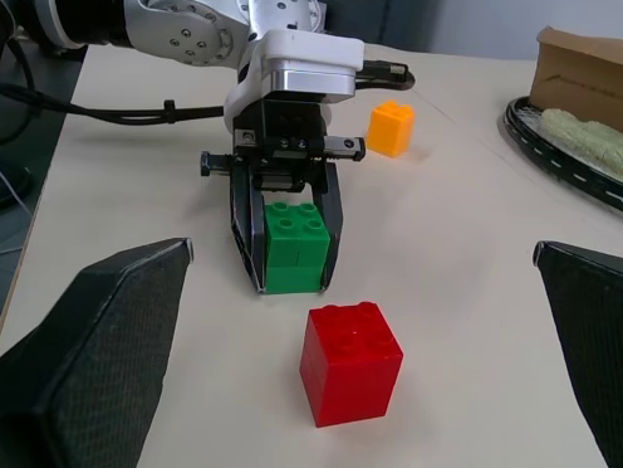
point-to-point distance the spot at pixel <168, 318>–the spot at pixel <251, 130> (millimeters) = 194
closest between the spot at pixel <180, 34> and the spot at pixel <297, 63> = spot at pixel <297, 63>
the spot at pixel <143, 33> range from camera (millimeters) = 302
the spot at pixel <168, 318> distance to camera (millimeters) = 90
the spot at pixel <335, 156> camera depth (millimeters) = 285
the spot at pixel <553, 79> depth from viewpoint (millimeters) = 571
